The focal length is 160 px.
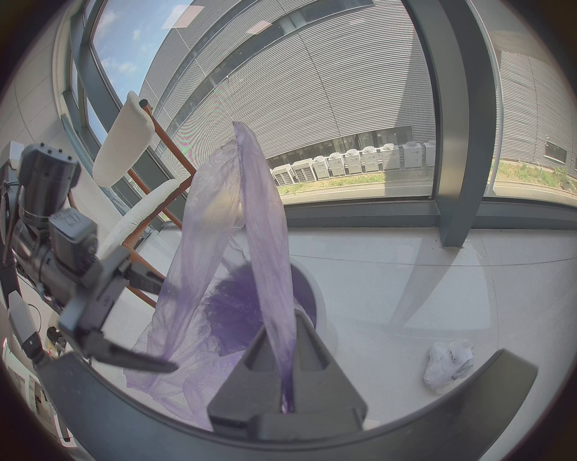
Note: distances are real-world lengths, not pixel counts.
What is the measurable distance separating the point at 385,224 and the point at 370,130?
296 millimetres

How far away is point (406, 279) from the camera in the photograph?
0.335 meters

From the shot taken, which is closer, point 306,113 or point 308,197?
point 306,113

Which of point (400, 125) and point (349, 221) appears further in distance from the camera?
point (349, 221)

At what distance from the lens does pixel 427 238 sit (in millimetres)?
371

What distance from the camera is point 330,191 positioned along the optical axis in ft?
1.918

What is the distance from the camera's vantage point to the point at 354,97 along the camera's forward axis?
31.5cm

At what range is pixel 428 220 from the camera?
1.223 ft

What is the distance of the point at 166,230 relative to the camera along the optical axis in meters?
1.796

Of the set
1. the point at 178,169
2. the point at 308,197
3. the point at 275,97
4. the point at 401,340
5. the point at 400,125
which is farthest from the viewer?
the point at 178,169

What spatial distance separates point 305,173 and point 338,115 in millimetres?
247

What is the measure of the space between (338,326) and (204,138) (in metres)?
0.901

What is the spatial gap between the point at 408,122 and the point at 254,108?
47.9cm

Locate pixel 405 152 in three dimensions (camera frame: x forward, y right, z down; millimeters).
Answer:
(352, 340, -228)

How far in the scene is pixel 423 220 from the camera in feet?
1.247

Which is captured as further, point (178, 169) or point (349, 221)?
point (178, 169)

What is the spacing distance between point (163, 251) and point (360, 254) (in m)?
1.726

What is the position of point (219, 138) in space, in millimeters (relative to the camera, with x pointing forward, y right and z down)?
(601, -305, -413)

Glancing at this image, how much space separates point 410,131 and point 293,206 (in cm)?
52.3

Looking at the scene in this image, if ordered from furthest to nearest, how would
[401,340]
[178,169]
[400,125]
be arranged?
[178,169], [400,125], [401,340]

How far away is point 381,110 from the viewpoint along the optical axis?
30.8 cm

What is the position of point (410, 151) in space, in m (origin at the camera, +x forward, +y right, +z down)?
(0.342, 0.352, -0.228)

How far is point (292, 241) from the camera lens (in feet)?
2.046
